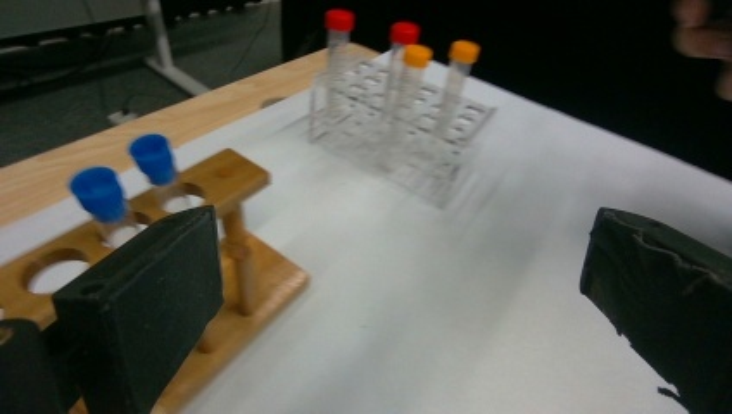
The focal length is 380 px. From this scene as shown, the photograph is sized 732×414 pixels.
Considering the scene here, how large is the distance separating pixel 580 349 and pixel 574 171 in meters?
0.227

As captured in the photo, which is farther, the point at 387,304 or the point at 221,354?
the point at 387,304

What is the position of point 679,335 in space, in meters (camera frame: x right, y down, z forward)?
(0.054, 0.022, 0.064)

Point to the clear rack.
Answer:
[435, 168]

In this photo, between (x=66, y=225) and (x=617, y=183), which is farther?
(x=617, y=183)

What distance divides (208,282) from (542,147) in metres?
0.450

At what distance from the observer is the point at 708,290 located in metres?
0.059

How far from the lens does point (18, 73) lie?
1474mm

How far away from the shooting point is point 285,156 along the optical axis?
366 mm

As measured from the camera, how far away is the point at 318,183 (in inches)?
13.53

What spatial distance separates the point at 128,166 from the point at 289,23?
1.251 meters

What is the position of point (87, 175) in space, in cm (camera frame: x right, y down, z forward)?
(-10.7, -1.3, 14.3)

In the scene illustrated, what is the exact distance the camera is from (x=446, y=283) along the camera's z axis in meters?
0.283

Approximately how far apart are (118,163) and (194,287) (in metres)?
0.349

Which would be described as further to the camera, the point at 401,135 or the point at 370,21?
the point at 370,21

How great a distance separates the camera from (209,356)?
206 millimetres

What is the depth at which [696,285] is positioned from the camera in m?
0.061

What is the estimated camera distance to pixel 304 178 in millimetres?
346
